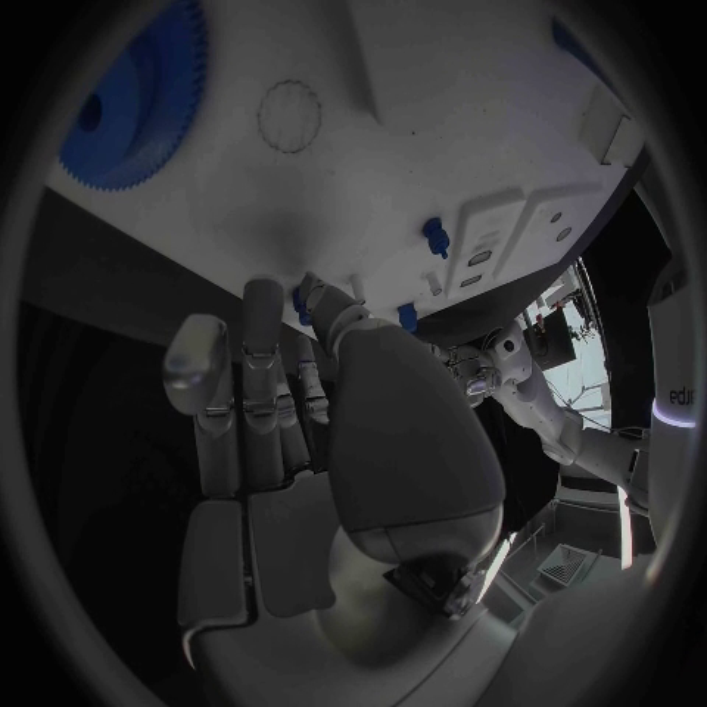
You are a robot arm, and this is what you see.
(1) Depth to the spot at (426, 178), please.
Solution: 0.08 m
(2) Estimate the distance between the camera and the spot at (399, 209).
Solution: 0.10 m
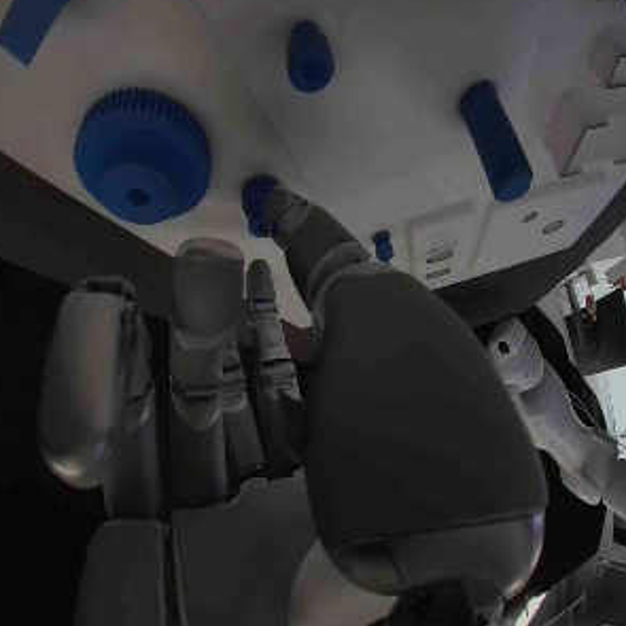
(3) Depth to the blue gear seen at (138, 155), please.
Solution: 0.09 m
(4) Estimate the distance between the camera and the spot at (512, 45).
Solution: 0.07 m
